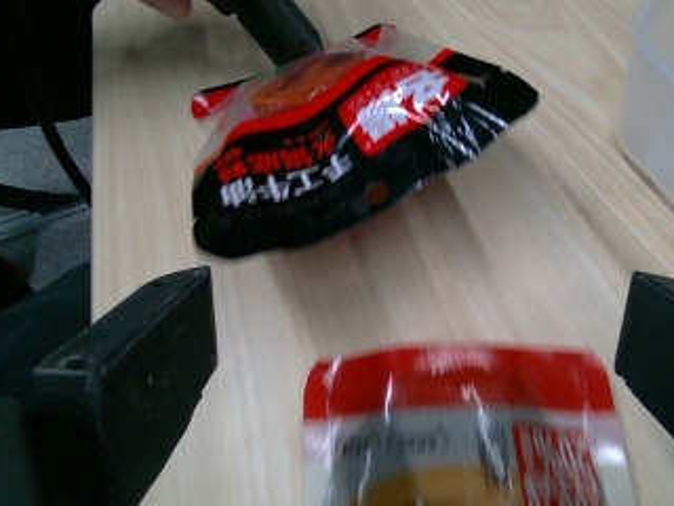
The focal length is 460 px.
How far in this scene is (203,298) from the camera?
0.085 m

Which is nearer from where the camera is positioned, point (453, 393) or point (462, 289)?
point (453, 393)

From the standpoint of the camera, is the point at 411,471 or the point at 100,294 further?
the point at 100,294

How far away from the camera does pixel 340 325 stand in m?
0.168

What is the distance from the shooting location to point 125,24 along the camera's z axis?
0.323 meters

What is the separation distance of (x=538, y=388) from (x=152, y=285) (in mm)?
107

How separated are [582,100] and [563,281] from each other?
9.6 centimetres

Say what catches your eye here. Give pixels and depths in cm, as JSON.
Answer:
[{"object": "red-and-white packet", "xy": [462, 433], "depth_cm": 12.1}, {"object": "red-and-black packet", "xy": [346, 135], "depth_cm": 14.7}]

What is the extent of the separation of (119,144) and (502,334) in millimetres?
217

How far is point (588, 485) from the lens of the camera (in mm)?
114

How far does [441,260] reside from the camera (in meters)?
0.173

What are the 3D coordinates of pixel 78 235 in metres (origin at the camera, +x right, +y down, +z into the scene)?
(-0.624, -0.043, 1.156)

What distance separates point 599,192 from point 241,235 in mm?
137

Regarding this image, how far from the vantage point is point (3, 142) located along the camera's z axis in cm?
138.9

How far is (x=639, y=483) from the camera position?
0.399 feet

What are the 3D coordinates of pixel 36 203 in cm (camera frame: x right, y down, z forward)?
(-72.5, -12.0, 116.1)

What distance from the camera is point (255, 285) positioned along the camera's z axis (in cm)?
18.6

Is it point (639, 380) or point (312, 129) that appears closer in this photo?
point (639, 380)
